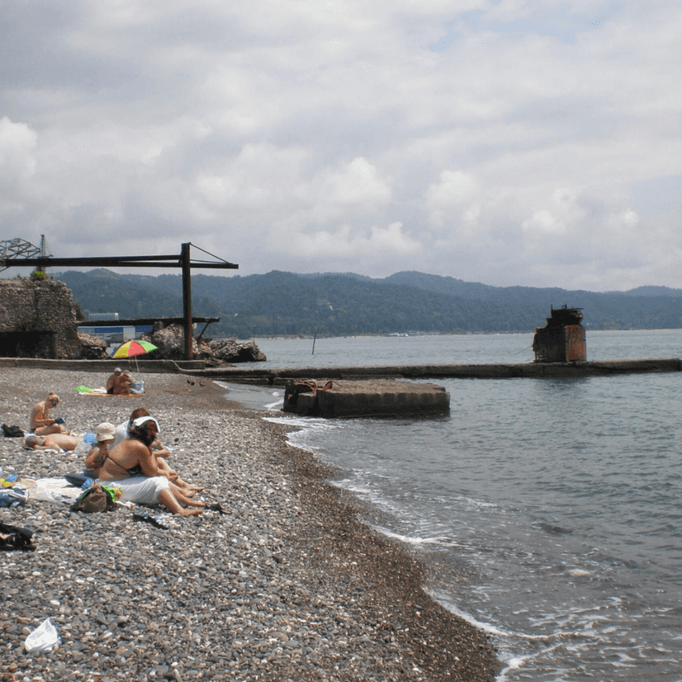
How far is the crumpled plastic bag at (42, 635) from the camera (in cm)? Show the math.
Edge pixels: (25, 649), (56, 628)
True size ≈ 24.7 cm
Size in the image = sqrt((56 - 25)^2 + (649 - 628)^2) = 37 px
Focal length ≈ 660 px
Distance from the camera = focal length * true size / size in the image = 660 * 24.7 / 37 = 440.6 cm
